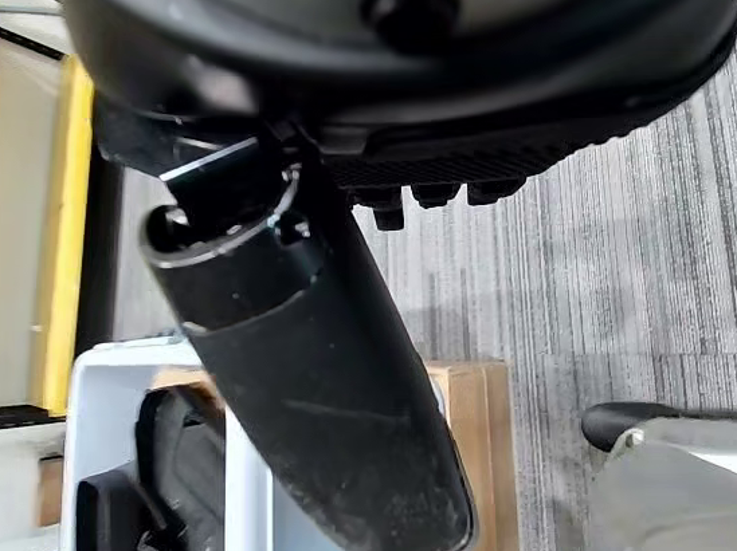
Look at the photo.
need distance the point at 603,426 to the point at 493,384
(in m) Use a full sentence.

The distance of the point at 603,426 from the point at 493,384 is about 0.148 metres.

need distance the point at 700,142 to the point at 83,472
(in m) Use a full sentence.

The distance of the point at 700,142 from the point at 83,472 is about 0.860 metres.

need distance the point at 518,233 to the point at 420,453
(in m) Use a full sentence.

The distance of the point at 518,233 from the point at 420,453 is about 0.627 metres.

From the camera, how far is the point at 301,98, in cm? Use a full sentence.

The point at 301,98 sits 5.0 centimetres from the camera.

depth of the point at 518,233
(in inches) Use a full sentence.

Along the camera's viewing axis, the point at 518,233 is 25.1 inches out.

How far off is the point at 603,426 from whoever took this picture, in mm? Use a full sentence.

The point at 603,426 is at a depth of 513 millimetres.

